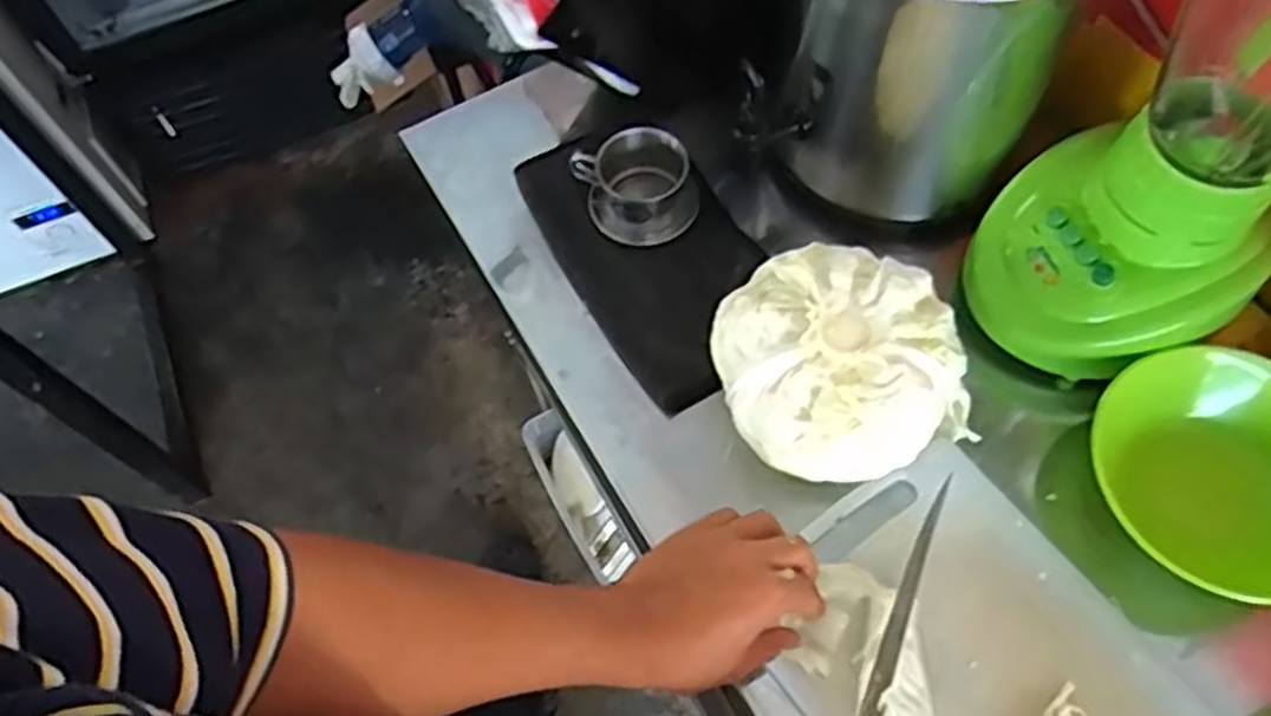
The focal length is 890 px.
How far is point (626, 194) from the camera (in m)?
0.710
